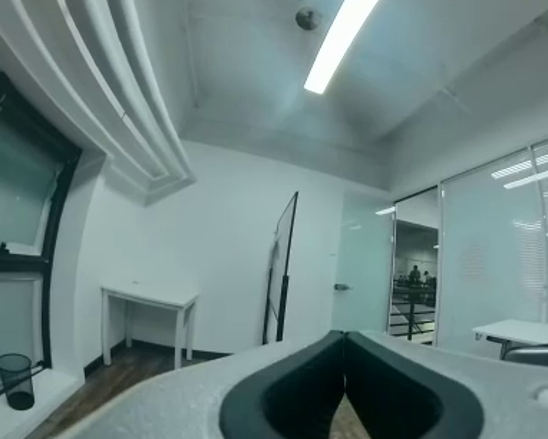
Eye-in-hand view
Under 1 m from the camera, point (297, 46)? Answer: Nope
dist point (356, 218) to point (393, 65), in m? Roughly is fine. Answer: 2.1
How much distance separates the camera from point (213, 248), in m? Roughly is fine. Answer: 2.7
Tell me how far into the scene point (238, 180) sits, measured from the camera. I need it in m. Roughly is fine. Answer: 2.8
